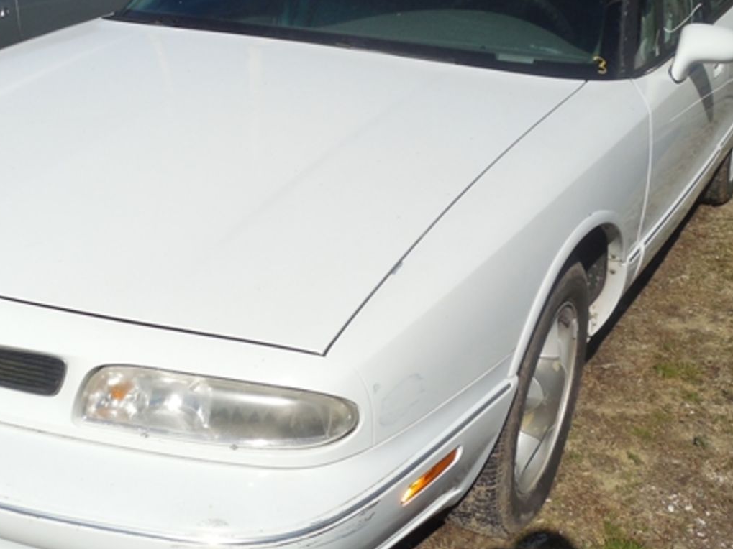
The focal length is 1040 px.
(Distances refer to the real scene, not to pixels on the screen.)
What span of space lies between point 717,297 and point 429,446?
279 centimetres

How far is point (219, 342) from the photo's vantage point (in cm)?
187

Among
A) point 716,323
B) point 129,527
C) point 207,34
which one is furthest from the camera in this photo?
point 716,323

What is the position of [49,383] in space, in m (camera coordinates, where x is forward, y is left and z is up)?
(1.95, 0.60, -0.21)

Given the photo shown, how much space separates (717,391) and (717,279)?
1.08 m

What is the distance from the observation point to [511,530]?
2.70 m

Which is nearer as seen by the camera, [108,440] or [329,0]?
[108,440]

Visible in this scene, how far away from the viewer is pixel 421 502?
2.11 metres

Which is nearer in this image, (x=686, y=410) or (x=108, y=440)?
(x=108, y=440)

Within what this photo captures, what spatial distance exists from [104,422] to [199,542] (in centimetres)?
29

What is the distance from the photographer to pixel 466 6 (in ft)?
10.7

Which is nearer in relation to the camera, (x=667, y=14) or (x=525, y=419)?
(x=525, y=419)

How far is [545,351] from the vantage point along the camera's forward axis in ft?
8.90

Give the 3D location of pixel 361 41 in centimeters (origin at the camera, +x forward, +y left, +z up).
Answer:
(320, 2, 72)

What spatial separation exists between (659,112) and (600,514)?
3.89 feet

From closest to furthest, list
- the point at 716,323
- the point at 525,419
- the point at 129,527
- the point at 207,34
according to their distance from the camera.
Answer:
the point at 129,527
the point at 525,419
the point at 207,34
the point at 716,323

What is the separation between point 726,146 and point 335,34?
2.15m

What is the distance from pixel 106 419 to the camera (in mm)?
1908

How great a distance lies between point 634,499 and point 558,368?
54 cm

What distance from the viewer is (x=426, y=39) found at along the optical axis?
10.5 ft

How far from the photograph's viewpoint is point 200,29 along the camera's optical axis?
338cm

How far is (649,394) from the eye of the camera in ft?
11.9

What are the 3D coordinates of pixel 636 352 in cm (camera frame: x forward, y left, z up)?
(393, -99, -29)
